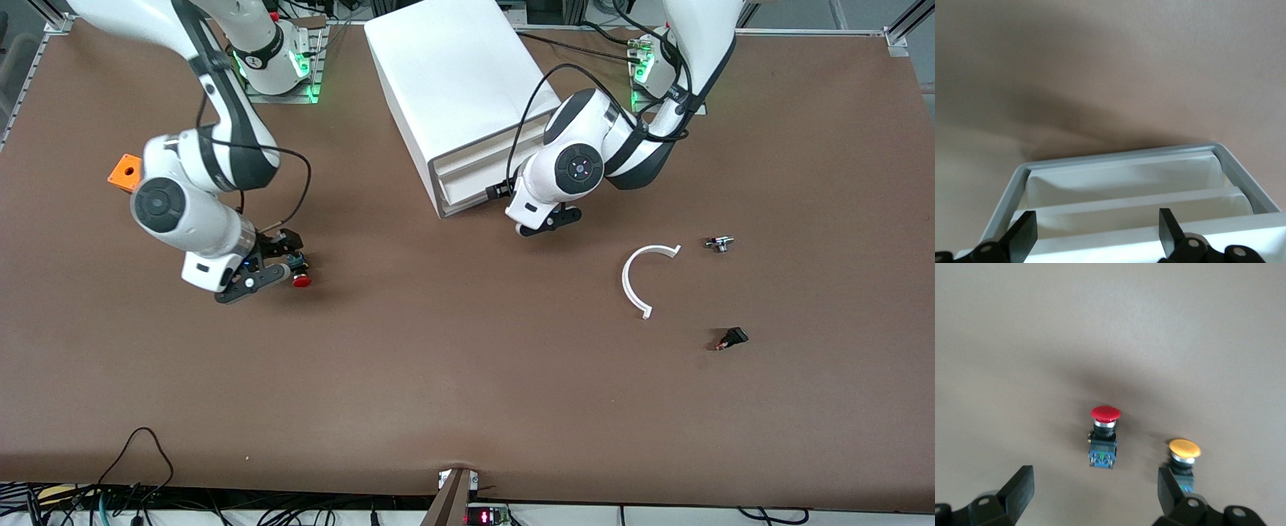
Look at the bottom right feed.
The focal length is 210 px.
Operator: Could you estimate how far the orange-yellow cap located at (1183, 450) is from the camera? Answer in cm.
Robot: 27.2 centimeters
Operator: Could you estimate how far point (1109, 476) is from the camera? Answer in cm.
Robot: 31.8 centimeters
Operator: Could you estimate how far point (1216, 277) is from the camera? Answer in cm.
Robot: 25.0 centimeters
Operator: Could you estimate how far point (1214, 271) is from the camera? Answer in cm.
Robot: 24.9 centimeters
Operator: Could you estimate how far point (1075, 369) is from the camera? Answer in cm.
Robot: 28.6 centimeters
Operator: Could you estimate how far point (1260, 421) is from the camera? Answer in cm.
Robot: 28.6 centimeters
